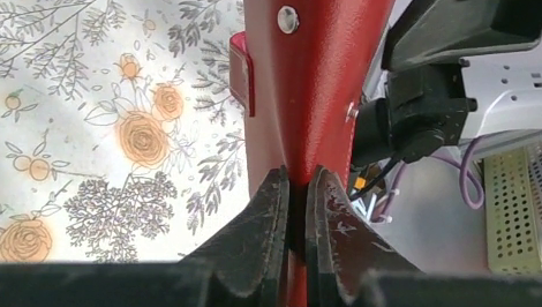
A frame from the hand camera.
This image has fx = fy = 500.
the point at column 127, row 29 further from lens than the point at column 419, row 149
Answer yes or no. No
the point at column 157, row 163 further from lens than the point at column 421, row 246
Answer yes or no. No
the point at column 331, row 111 further from lens than the point at column 76, row 39
Answer yes or no. No
How far away does the point at column 4, row 255 sit from the point where this was shot? Tell me briefly. 27.3 cm, roughly.
What's the distance between the point at column 419, row 149 and the point at column 127, row 29? Tell me briefly. It comes to 27.9 cm.
Judging from the image, how far is the point at column 157, row 163 from the point at column 76, row 39? Tell me briefly. Straight line: 10.0 cm.
Next, the distance between the point at column 421, row 246 and the point at column 4, row 255. Tell me briefly. Roughly 49.1 cm.
